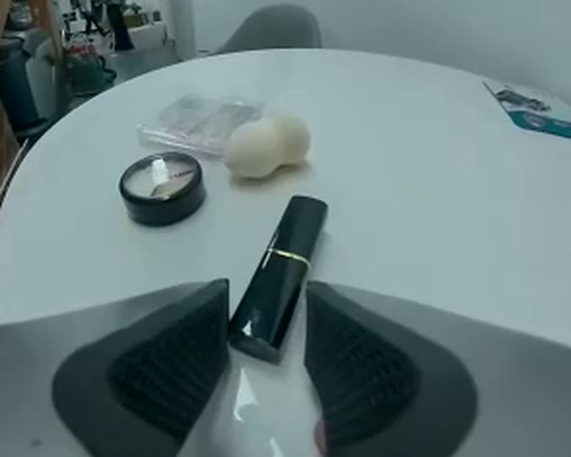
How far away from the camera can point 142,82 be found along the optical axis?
12.65 inches

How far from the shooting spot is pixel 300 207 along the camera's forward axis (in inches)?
5.85

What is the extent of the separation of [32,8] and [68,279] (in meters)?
2.727

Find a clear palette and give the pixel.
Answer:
[201,121]

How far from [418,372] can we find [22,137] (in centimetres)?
217.2

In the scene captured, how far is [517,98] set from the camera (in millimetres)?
302

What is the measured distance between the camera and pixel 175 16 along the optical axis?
2.545 meters

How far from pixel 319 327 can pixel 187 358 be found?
47mm

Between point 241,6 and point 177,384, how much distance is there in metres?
1.462

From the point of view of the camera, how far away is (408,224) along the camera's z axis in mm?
168

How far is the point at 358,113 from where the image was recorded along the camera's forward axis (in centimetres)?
26.3

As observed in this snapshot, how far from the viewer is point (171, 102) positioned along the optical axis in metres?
0.274

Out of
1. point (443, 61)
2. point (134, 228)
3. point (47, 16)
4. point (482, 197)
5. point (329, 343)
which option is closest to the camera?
point (329, 343)

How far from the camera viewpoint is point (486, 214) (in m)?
0.172

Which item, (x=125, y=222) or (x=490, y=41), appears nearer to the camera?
(x=125, y=222)

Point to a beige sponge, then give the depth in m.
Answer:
(268, 146), 0.171 m

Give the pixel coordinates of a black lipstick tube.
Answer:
(280,273)

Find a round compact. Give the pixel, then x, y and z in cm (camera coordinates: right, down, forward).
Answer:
[162, 189], at (-6.9, -1.9, 15.6)

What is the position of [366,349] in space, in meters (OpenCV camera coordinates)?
(0.023, 0.036, 0.087)

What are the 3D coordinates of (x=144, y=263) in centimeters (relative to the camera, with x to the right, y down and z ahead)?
(-7.1, 2.0, 14.5)

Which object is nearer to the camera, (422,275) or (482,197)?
(422,275)
